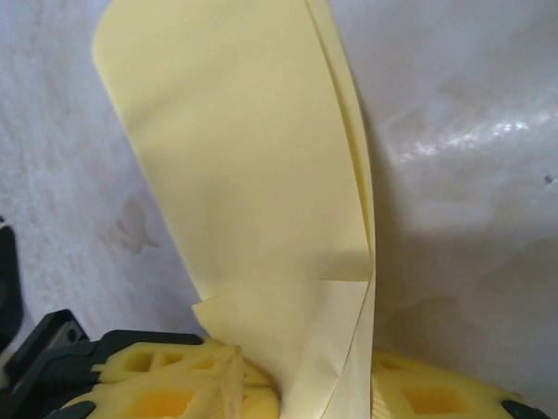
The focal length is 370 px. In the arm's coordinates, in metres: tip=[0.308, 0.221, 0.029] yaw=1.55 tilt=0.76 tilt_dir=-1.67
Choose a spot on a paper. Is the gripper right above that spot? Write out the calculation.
Paper: at (241, 158)
Going straight down, the gripper lands at: (336, 334)
Offset right in the picture ≈ -0.039 m
Offset up in the picture ≈ 0.045 m
Picture right, in the arm's axes = (cos(yaw), sin(yaw)) = (cos(1.55), sin(1.55)) = (0.021, 1.000)
Picture up, in the arm's axes = (-sin(yaw), cos(yaw)) = (-1.000, 0.021)
Move = offset right · picture right + offset up · picture up = -0.039 · (0.021, 1.000) + 0.045 · (-1.000, 0.021) = (-0.046, -0.038) m
Target = tip + move = (0.308, 0.221) + (-0.046, -0.038) = (0.262, 0.183) m
Distance to move = √((-0.046)² + (-0.038)²) = 0.060 m
Lined up (within 0.02 m)? 0.060 ≥ 0.02, so no
